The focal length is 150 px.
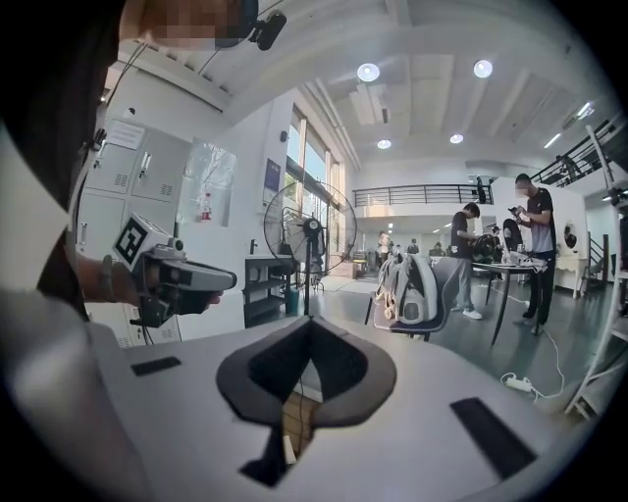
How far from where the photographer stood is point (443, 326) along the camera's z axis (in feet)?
1.971

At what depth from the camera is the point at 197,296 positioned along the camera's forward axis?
17.5 centimetres

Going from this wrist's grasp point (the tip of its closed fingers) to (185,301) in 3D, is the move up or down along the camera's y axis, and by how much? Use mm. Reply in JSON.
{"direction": "down", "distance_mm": 31}

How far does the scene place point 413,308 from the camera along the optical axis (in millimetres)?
692

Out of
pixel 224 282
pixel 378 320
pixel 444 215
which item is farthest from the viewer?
pixel 444 215

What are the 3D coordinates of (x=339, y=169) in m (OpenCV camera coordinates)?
(0.912, -2.834, 5.274)

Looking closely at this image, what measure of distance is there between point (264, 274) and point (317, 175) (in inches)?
127.81

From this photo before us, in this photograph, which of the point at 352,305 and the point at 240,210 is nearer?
the point at 240,210

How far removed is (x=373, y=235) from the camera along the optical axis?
589.4 cm

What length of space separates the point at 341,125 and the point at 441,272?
4774 mm

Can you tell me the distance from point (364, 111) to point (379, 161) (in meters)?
2.374

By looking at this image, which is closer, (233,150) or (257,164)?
(233,150)

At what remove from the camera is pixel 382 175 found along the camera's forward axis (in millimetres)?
5350

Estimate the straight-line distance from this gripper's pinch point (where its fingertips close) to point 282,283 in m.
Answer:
1.747

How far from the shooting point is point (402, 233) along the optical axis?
5.472m

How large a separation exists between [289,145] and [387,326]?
11.659 ft

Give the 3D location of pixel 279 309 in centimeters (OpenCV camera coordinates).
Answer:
(-50.0, 92.2, 191.6)

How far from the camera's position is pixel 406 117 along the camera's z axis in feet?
10.878

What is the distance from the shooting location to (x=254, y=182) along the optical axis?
172.2 centimetres

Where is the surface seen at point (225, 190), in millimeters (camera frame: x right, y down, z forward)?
(-743, -433, 1074)

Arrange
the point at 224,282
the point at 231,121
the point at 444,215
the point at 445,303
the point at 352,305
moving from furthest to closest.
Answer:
the point at 444,215, the point at 352,305, the point at 231,121, the point at 445,303, the point at 224,282

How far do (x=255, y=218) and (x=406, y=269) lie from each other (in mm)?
1694

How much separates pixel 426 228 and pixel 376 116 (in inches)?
176.90

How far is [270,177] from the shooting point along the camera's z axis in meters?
1.966

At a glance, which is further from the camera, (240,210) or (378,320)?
(240,210)

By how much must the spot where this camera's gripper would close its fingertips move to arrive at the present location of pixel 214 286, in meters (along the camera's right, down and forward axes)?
(-0.132, 0.007, 0.069)

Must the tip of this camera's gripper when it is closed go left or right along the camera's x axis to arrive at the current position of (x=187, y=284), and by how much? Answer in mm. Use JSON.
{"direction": "left", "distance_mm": 161}
